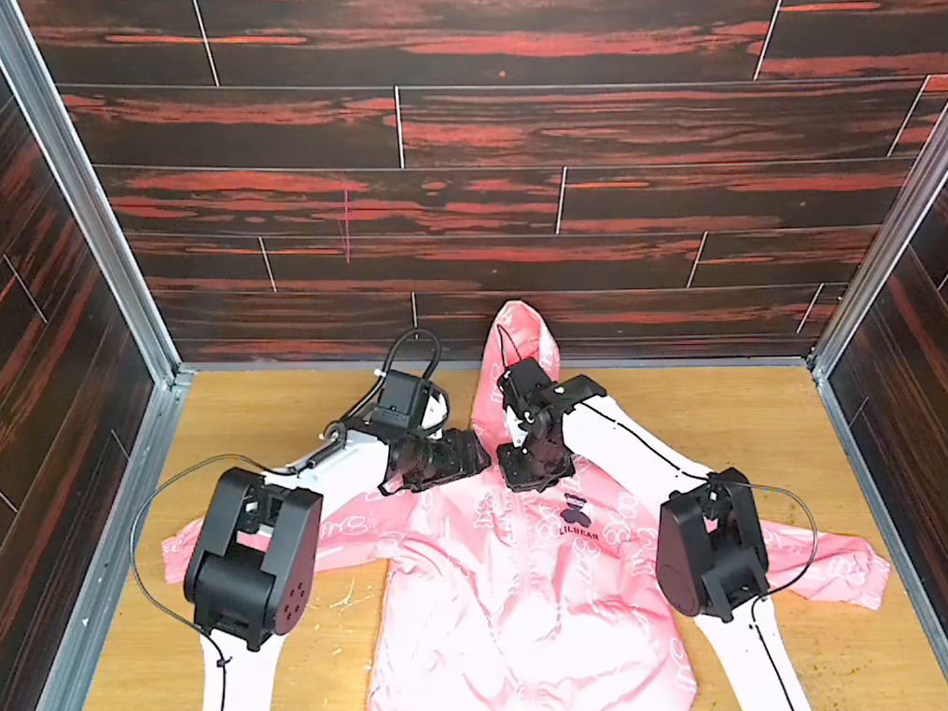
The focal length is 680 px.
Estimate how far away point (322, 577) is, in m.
0.970
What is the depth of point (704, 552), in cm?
63.7
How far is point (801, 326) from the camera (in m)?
1.203
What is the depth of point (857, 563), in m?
0.927
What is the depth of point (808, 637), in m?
0.912
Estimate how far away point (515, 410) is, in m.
0.888
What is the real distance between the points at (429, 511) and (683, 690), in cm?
41.6
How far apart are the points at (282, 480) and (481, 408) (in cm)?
56.0
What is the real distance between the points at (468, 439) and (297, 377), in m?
0.420
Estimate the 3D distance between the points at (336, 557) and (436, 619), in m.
0.170
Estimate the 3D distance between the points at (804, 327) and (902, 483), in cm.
31.3
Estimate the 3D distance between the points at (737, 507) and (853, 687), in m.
0.417
